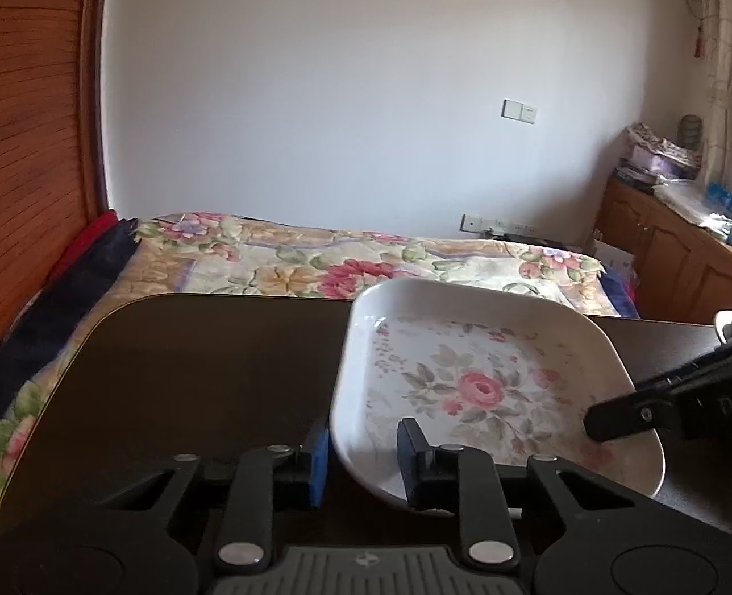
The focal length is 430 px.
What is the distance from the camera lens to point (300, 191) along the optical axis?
6.114 feet

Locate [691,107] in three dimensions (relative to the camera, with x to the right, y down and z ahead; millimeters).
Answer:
(1714, -1067, 1597)

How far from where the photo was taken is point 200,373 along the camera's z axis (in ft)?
0.630

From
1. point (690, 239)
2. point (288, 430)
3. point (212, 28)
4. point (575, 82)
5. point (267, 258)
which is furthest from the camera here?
point (575, 82)

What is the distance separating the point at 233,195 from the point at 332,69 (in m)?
0.715

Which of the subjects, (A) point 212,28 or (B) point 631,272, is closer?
(A) point 212,28

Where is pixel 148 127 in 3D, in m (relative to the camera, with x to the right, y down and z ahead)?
(-0.979, -0.789, 1.634)

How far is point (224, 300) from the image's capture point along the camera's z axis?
0.246m

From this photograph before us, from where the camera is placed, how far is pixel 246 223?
1176 mm

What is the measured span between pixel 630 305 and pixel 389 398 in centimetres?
120.0

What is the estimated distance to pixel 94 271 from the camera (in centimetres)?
74.9

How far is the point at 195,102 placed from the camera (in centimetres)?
160.8

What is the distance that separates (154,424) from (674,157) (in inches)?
84.56

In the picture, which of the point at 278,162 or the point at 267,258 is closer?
the point at 267,258

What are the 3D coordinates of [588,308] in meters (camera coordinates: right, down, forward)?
(0.601, 0.019, 1.041)

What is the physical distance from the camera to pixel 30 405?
0.438 meters

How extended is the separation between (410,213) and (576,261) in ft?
2.942

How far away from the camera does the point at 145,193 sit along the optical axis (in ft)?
5.875

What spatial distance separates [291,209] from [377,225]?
406 mm

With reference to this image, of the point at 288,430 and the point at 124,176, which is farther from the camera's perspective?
the point at 124,176

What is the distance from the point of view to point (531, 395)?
7.70 inches

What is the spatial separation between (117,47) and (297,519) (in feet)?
6.786

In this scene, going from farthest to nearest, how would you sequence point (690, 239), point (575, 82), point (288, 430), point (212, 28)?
point (575, 82), point (212, 28), point (690, 239), point (288, 430)
